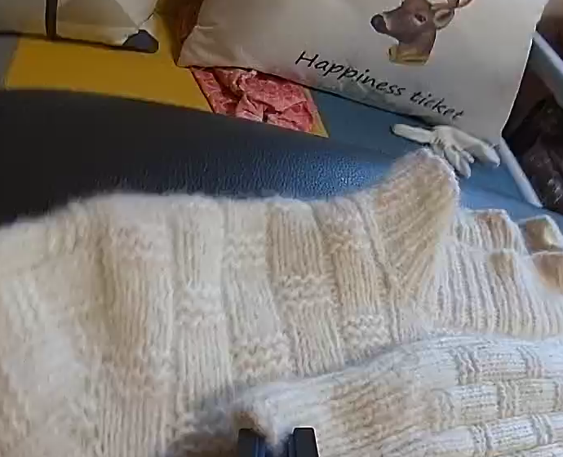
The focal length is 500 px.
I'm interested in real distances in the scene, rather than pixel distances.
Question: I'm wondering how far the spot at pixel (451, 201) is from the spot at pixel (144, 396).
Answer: 14.1 centimetres.

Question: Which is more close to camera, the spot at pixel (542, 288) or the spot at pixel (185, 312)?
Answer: The spot at pixel (185, 312).

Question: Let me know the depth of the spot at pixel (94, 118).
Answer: 20.3 centimetres.

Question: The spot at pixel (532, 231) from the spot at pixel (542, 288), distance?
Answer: 3.9 centimetres.

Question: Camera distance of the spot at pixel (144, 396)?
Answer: 12.1 centimetres.

